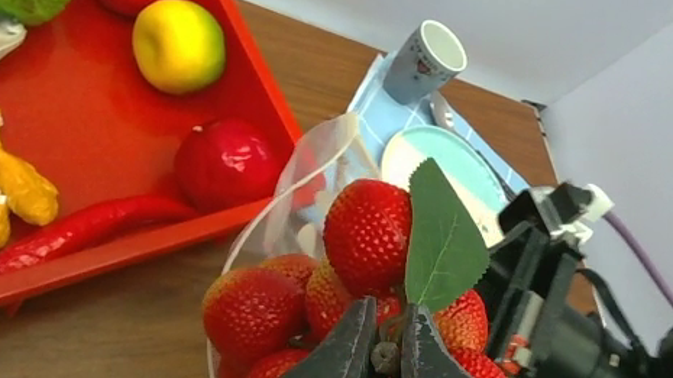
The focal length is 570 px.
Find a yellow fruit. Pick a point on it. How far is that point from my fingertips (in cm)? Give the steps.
Where the fingertips would meet: pixel (390, 316), depth ≈ 14.8 cm
Yellow fruit: pixel (178, 44), depth ≈ 43.2 cm
Ahead = object depth − fingertip depth = 43.2 − 14.8 = 28.4 cm
Right of the fingertips ≈ -17.9 cm
Down from the fingertips ≈ -16.2 cm
Total distance = √(ahead² + right² + down²) = √(28.4² + (-17.9)² + (-16.2)²) = 37.3 cm
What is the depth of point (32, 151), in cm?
38.9
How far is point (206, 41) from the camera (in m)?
0.442
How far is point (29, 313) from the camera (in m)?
0.354
